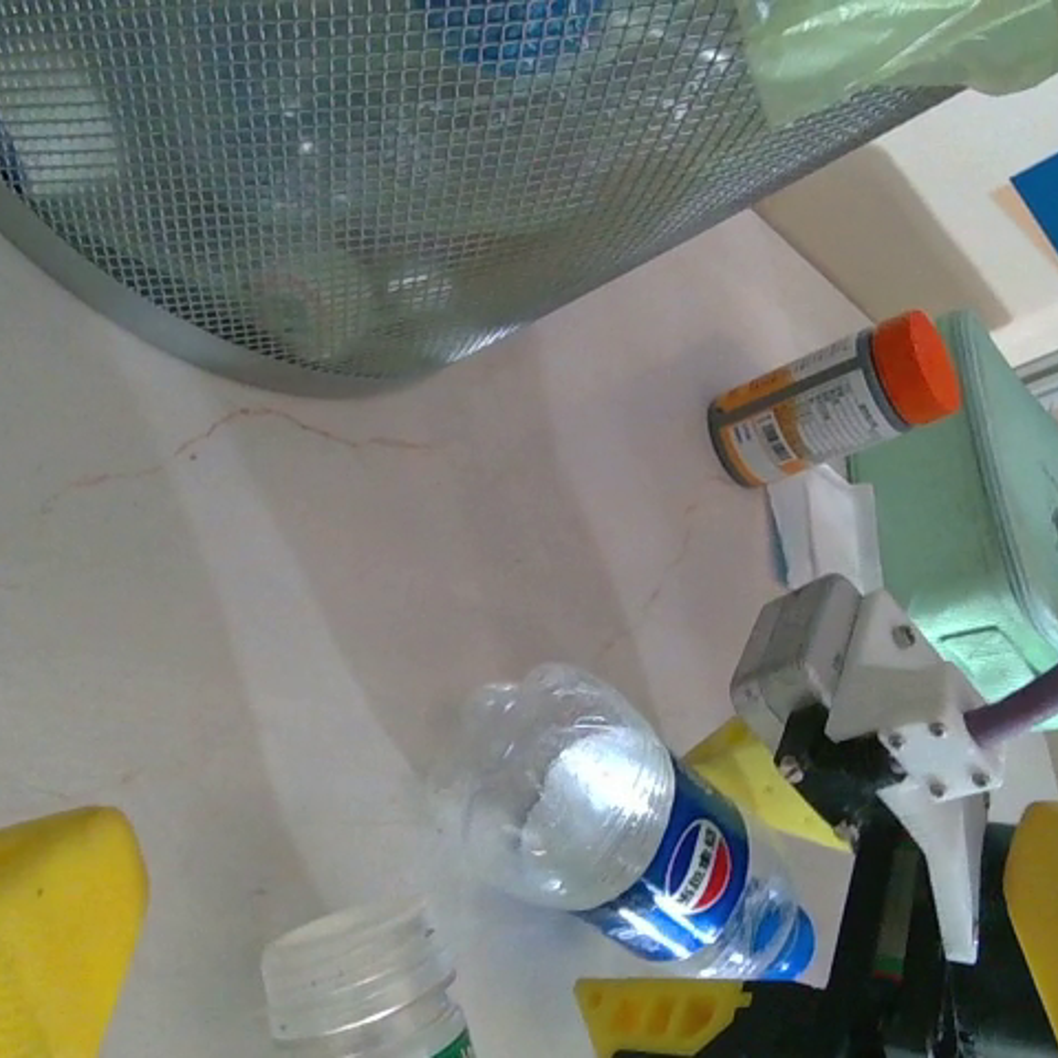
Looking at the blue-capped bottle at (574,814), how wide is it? In reality, the blue-capped bottle at (574,814) is 5.2 centimetres wide.
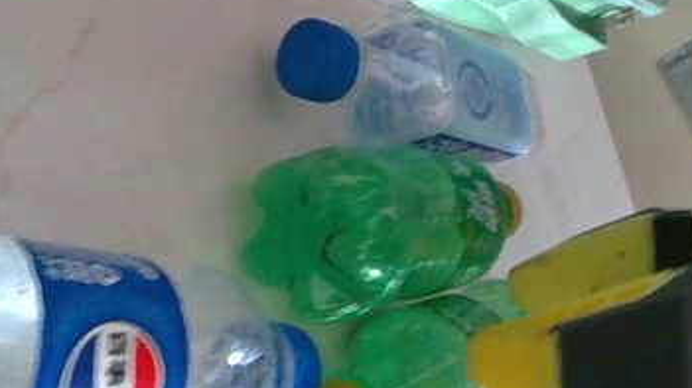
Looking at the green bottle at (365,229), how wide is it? In reality, the green bottle at (365,229) is 5.4 centimetres wide.
